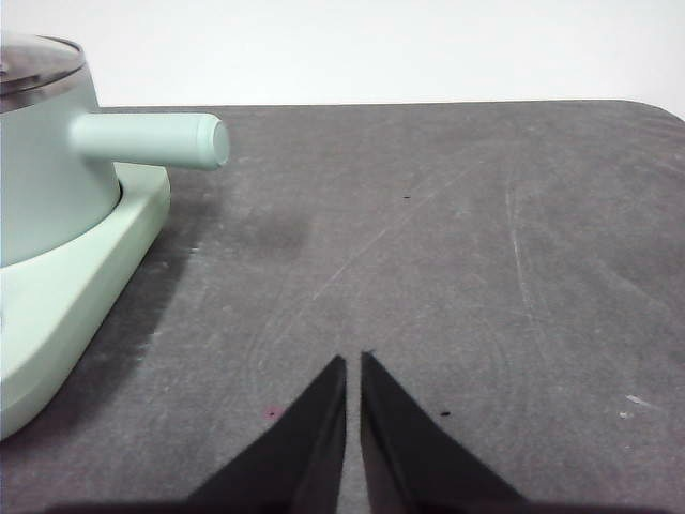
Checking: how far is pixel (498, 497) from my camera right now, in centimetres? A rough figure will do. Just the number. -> 7
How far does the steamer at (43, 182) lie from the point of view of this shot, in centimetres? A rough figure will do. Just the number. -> 26
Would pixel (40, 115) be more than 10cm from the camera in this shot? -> yes
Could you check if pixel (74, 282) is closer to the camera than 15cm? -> no
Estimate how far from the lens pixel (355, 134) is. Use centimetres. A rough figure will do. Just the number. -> 60
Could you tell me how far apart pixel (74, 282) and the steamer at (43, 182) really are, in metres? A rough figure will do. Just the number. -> 0.06
